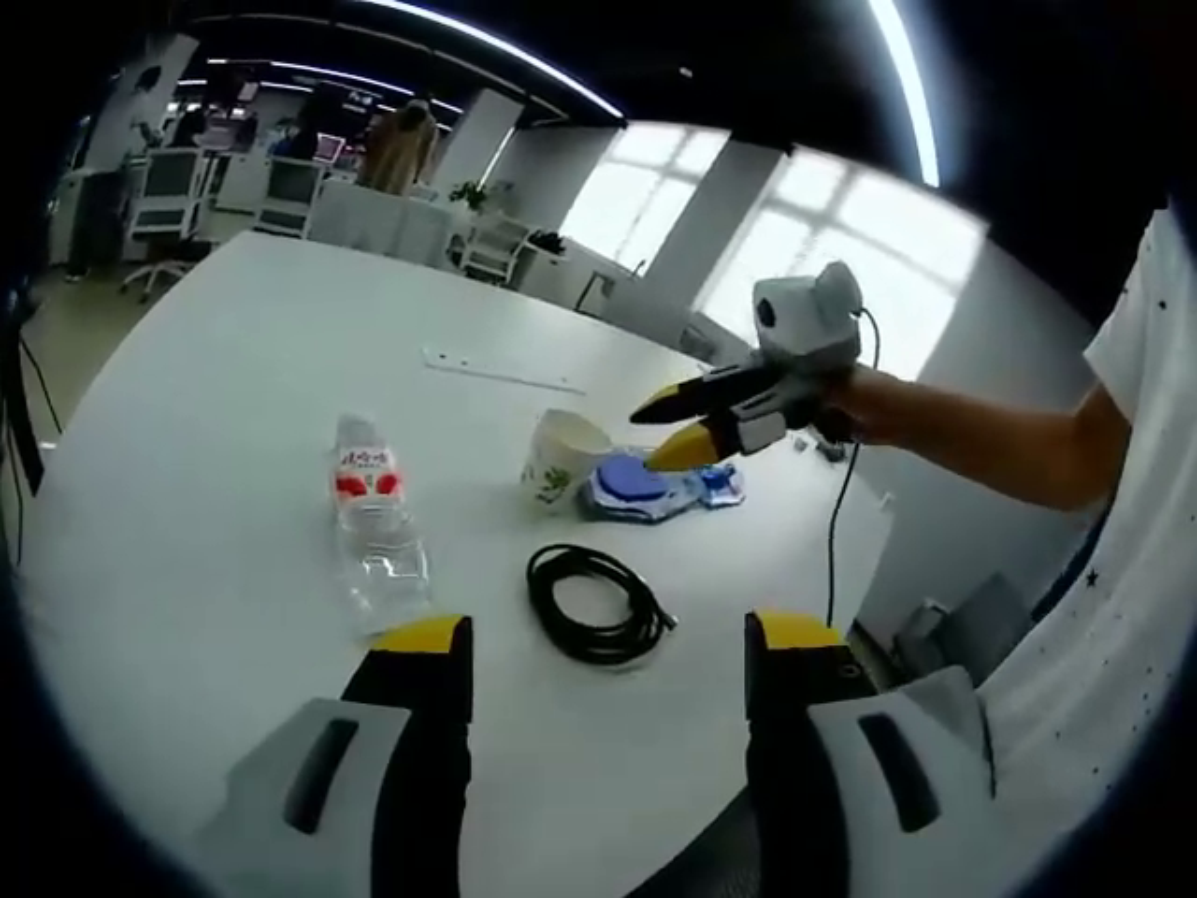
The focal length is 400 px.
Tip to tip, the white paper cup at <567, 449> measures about 9.3 cm.
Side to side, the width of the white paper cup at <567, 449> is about 5.8 cm.
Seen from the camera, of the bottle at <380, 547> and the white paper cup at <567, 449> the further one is the white paper cup.
